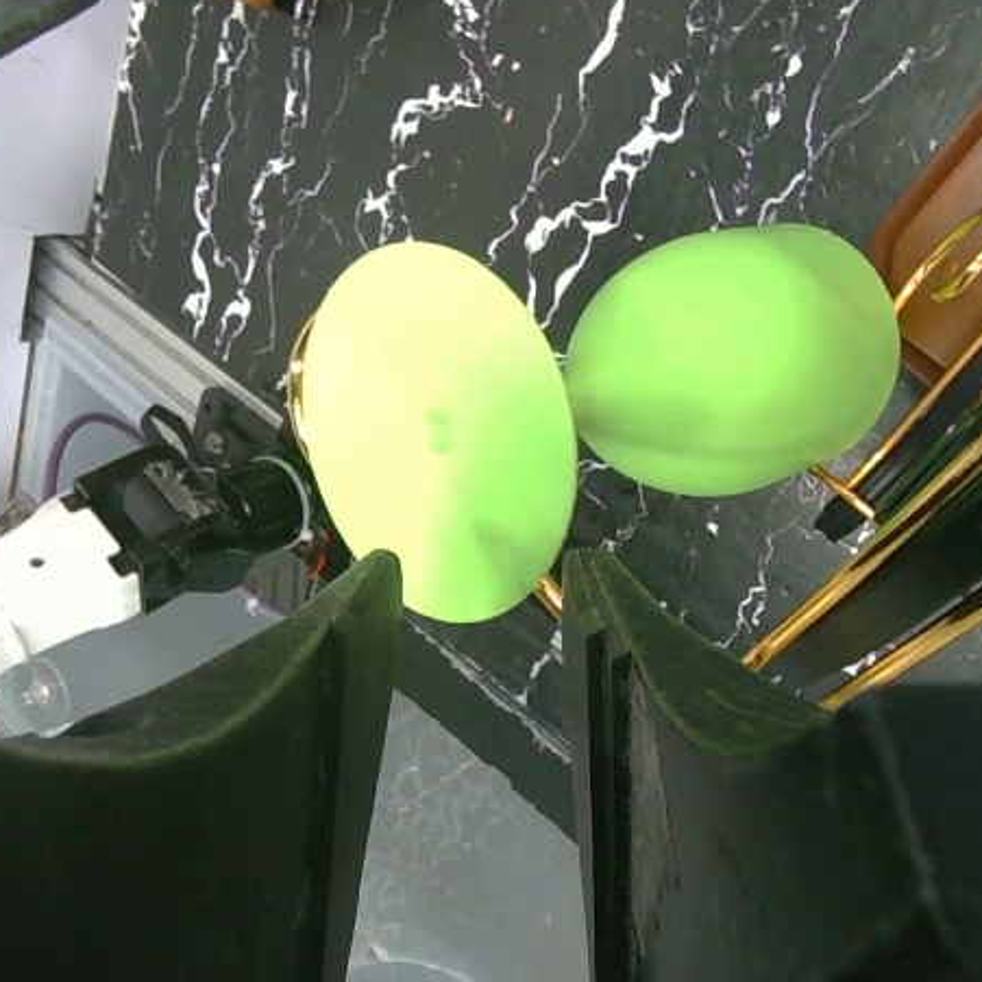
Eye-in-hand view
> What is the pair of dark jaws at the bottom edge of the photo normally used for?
They are used for gripping and holding things.
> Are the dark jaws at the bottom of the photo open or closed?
The jaws are open, with a clear gap between them.
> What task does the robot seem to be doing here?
Reaching for a smooth green rounded object
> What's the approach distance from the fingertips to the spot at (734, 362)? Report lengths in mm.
86
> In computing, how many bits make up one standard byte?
One standard byte is made up of eight bits.
